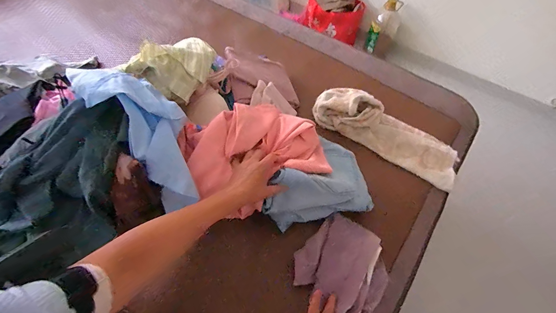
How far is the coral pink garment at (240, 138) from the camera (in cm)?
60.8
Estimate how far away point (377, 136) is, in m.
0.708
